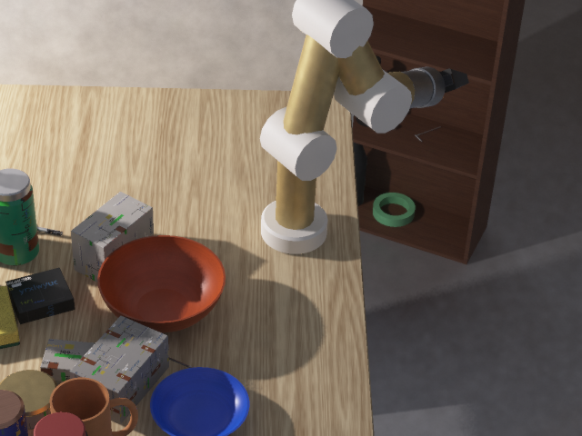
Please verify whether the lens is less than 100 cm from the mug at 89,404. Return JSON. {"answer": false}
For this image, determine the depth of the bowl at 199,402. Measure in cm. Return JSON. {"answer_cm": 195}
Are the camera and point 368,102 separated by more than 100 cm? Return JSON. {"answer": true}
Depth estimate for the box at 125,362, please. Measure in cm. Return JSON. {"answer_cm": 192}
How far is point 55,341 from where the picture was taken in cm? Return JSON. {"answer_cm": 200}
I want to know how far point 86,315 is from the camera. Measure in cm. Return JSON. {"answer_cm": 208}
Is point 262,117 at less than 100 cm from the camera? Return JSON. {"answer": false}
